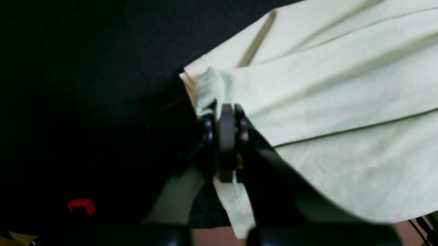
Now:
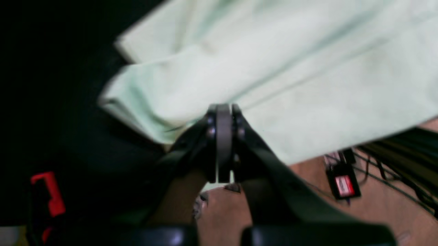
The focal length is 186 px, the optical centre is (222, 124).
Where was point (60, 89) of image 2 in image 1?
[116, 117]
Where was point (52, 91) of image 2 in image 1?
[106, 117]
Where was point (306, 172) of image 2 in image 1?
hidden
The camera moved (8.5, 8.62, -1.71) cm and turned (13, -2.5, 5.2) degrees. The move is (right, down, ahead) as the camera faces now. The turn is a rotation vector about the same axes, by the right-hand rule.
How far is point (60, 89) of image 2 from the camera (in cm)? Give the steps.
Match in image 1: (116, 117)
Lens distortion: small
Without the rotation = (116, 117) rotated by (-13, 2.5, -5.2) degrees = (126, 169)
Shift in y = 169 - 89 = 80 px
Pixels from centre = 169 - 124 = 45 px
Depth = (focal length * move down - pixels from centre * move ahead) / shift = (186 * 8.62 - 45 * (-1.71)) / 80 = (1603.32 - (-76.95)) / 80 = 1680.27 / 80 = 21.0 cm
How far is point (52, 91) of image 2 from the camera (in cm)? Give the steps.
Match in image 1: (106, 117)
Lens distortion: small
Without the rotation = (106, 117) rotated by (-13, 2.5, -5.2) degrees = (116, 169)
Shift in y = 169 - 91 = 78 px
Pixels from centre = 169 - 124 = 45 px
Depth = (focal length * move down - pixels from centre * move ahead) / shift = (186 * 8.62 - 45 * (-1.71)) / 78 = (1603.32 - (-76.95)) / 78 = 1680.27 / 78 = 21.5 cm
